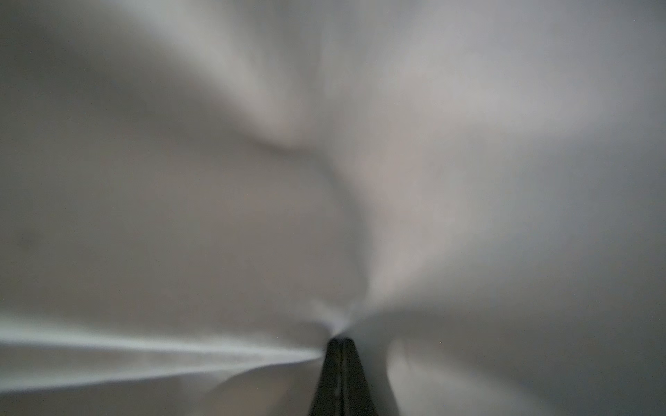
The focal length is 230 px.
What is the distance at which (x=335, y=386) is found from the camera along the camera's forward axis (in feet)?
0.227

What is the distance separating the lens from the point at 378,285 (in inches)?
3.71

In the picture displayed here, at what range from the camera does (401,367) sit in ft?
0.309

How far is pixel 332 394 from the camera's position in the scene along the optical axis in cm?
6.6

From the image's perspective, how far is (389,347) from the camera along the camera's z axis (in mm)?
95

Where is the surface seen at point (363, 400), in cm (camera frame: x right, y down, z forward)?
(0.7, 4.7, 6.4)

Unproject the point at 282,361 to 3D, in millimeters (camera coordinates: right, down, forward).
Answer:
(-26, 64, 109)

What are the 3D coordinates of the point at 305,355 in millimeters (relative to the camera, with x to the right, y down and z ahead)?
(-14, 59, 105)

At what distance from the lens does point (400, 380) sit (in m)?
0.094

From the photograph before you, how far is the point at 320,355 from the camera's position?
0.336 ft

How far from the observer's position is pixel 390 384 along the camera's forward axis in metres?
0.095

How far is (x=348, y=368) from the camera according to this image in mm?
75
